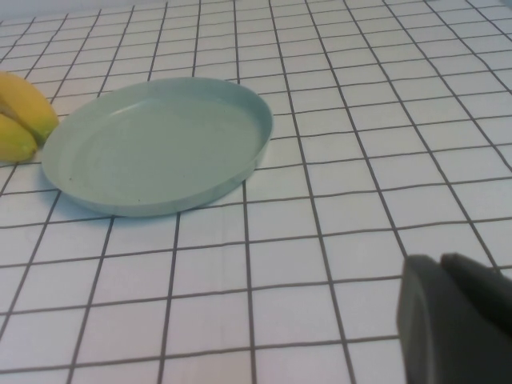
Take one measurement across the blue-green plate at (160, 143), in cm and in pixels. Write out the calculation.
Actual size ≈ 19.4 cm
Opposite edges: (43, 167), (272, 129)
Size in the image = sqrt((272 - 43)^2 + (167 - 129)^2) = 232 px
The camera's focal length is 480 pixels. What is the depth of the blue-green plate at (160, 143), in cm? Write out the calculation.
Depth = focal length * actual size / size in the image = 480 * 19.4 / 232 = 40.1 cm
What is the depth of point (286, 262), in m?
0.322
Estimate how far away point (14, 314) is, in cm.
31.0
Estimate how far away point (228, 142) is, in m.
0.435
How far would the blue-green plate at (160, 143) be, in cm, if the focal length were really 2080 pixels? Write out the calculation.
Depth = focal length * actual size / size in the image = 2080 * 19.4 / 232 = 173.9 cm
